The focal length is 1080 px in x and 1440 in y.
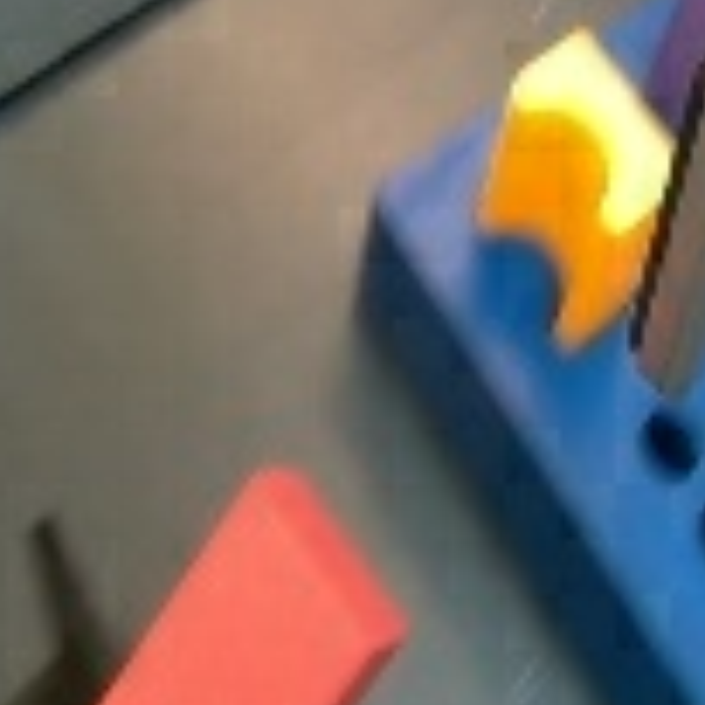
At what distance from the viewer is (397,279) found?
1.184 feet

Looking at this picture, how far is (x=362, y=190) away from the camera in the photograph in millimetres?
415

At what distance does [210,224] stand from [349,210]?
2.06 inches

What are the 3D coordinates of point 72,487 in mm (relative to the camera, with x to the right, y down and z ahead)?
(-91, 33, 355)

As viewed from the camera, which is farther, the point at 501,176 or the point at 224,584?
the point at 501,176

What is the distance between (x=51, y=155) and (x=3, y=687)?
0.15 m

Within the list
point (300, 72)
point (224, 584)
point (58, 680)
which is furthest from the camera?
point (300, 72)

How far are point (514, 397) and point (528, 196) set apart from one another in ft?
0.16

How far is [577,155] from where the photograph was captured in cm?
32.1

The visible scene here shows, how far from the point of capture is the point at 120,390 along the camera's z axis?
0.37 m

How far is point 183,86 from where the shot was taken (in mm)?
424

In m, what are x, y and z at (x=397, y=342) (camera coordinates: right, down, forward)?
(0.016, -0.003, 0.377)

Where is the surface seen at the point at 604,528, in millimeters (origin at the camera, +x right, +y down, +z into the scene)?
(74, 38, 316)

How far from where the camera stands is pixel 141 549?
13.78 inches

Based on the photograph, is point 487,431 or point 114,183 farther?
point 114,183

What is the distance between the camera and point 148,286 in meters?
0.39

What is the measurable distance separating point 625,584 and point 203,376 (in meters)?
0.15

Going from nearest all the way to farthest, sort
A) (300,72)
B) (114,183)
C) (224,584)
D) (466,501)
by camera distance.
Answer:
(224,584) < (466,501) < (114,183) < (300,72)

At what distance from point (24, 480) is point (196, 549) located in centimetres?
5.9

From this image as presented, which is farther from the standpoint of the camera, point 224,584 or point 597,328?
point 597,328

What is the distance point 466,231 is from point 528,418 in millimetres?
53

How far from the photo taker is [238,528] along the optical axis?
0.24 m

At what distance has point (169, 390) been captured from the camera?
37.3cm
